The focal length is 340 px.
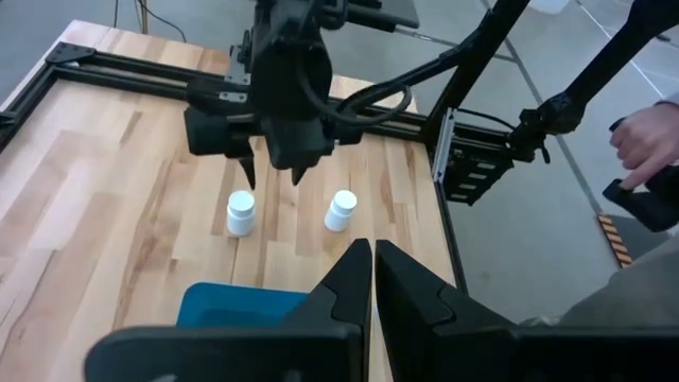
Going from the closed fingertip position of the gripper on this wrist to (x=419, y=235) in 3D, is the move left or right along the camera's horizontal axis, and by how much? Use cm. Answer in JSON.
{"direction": "right", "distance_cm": 13.4}

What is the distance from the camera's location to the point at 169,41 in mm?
785

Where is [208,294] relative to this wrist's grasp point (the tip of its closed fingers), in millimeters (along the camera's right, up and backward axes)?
(-192, -117, -355)

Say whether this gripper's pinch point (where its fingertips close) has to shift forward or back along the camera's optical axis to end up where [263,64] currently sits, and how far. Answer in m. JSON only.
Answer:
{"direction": "forward", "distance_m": 0.154}

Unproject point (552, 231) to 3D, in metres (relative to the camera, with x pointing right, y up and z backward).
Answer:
(1.210, -0.216, -1.968)

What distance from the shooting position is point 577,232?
201.6cm

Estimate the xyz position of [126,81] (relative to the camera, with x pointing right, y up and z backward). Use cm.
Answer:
(-42.5, 22.3, -67.0)

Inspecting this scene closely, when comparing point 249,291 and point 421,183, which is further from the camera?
point 421,183

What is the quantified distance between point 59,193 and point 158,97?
26.8 centimetres

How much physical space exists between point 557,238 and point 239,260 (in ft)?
6.490

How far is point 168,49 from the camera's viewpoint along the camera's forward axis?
0.769 meters

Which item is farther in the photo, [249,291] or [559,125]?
[559,125]

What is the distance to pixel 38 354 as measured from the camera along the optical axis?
41.9 centimetres

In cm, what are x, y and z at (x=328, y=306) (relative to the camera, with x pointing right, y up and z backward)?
(-0.3, -2.1, -6.4)

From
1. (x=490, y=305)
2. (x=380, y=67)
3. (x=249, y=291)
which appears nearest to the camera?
(x=249, y=291)

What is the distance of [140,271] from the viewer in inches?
19.86

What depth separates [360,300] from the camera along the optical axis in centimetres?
6.6

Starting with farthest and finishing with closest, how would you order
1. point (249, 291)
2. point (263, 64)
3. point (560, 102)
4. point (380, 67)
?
point (380, 67) > point (560, 102) > point (249, 291) > point (263, 64)

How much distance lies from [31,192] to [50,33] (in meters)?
2.008

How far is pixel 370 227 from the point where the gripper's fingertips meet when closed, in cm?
53.0

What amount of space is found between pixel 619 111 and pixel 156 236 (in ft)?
12.587

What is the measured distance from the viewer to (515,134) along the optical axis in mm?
832

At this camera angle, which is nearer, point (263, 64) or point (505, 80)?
point (263, 64)

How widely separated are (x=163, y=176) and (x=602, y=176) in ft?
9.232

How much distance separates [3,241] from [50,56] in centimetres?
37.0

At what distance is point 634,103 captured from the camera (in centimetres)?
323.5

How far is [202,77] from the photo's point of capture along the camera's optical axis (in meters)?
0.731
